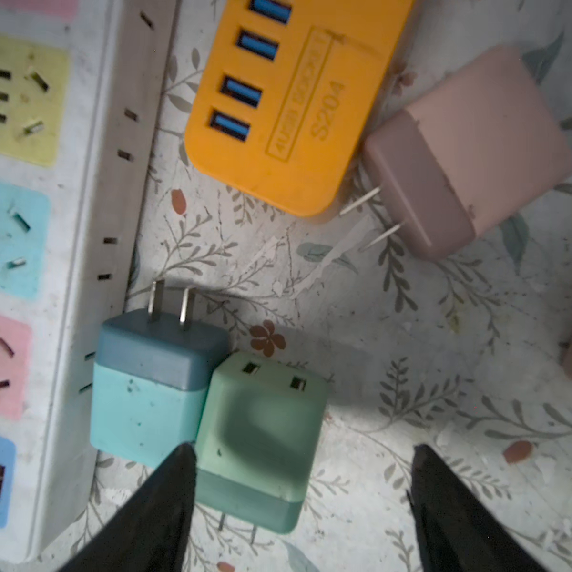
1. Before grasping the loose teal plug seen at (148,382), what lateral and vertical alignment move is needed? I need it in millimetres.
left 54; up 11
2. If the end effector travels 40 millimetres straight along where it's pointed, does it stop short of the loose teal plug seen at (148,382)? Return a boolean.
false
3. Am I, at my fingertips, closer than 30 millimetres to the mint plug seen at (263,425)? Return a boolean.
true
